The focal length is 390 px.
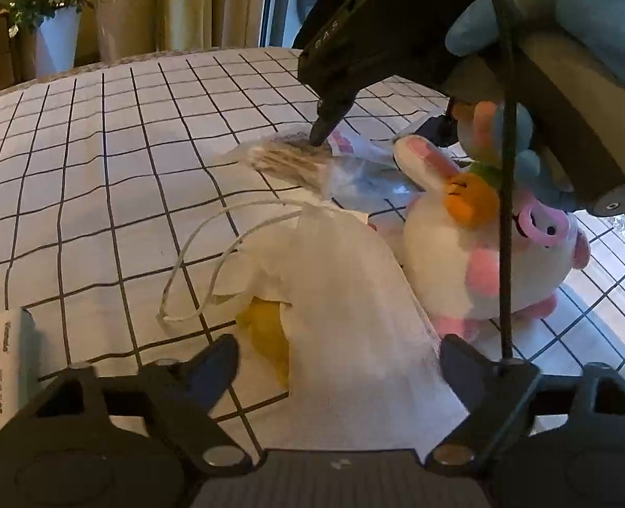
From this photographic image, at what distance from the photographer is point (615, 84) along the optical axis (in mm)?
82

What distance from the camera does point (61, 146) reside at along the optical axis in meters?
0.29

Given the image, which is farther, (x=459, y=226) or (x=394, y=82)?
(x=394, y=82)

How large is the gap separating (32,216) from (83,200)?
0.04m

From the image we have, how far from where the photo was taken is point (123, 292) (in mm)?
196

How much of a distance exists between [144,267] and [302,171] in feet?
0.42

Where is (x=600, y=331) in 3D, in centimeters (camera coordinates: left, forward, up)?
(-19.8, 21.5, -5.5)

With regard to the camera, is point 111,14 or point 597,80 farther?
point 111,14

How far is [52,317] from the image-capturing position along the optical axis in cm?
17.6

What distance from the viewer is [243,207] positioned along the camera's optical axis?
0.840 ft

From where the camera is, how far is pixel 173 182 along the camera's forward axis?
267 millimetres

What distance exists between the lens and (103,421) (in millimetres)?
65

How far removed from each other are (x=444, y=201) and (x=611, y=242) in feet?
0.84

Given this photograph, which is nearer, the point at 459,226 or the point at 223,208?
the point at 459,226

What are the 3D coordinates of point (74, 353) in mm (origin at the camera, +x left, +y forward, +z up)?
(119, 165, -49)

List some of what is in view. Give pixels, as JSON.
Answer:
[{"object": "white drawstring bag", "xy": [349, 306]}]

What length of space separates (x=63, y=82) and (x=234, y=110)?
0.26 metres

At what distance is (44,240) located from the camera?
0.696 feet
